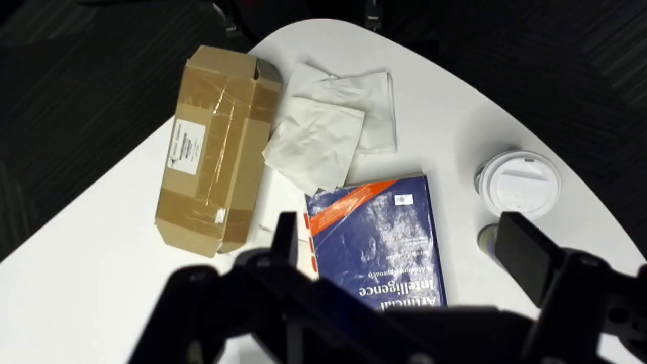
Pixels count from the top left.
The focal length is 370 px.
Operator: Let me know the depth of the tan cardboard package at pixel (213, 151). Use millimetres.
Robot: 548 millimetres
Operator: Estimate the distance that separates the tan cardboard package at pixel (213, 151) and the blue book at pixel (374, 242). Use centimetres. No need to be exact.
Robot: 28 centimetres
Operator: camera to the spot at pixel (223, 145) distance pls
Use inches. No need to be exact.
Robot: 21 inches
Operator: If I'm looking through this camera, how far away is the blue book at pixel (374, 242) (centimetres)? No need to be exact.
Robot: 56 centimetres
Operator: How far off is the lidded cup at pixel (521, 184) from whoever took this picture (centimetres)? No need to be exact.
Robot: 44 centimetres
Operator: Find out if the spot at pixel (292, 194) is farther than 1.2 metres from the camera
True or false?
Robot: false
